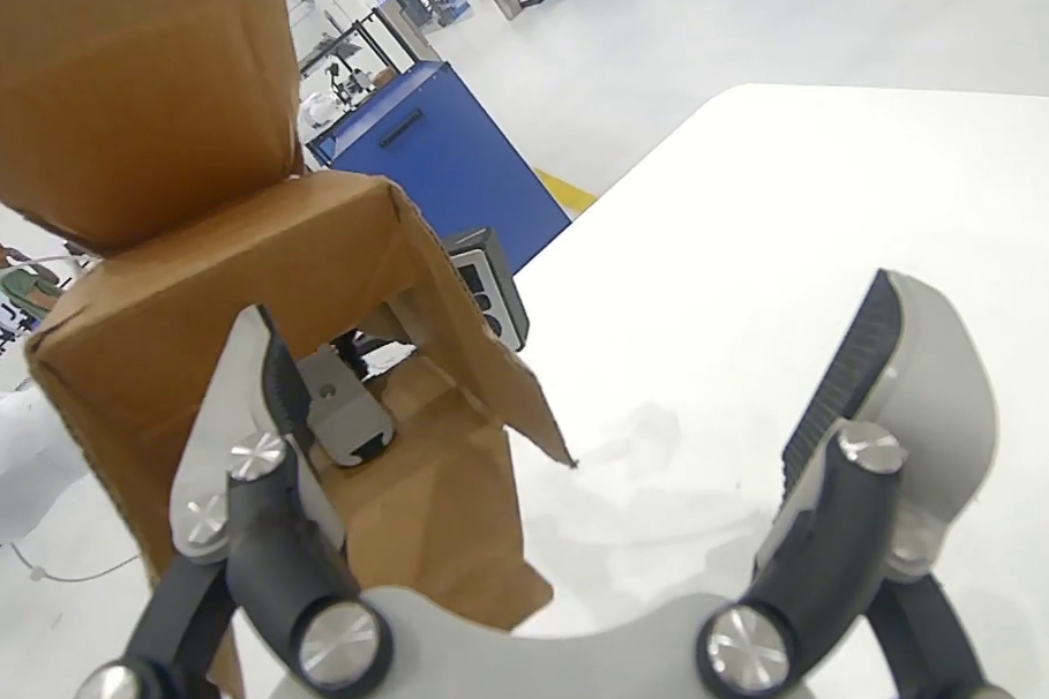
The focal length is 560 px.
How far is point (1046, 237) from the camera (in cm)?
36.3
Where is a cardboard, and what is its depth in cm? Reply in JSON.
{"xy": [112, 81], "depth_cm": 11.2}
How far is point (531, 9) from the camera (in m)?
6.05
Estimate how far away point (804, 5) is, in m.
2.41
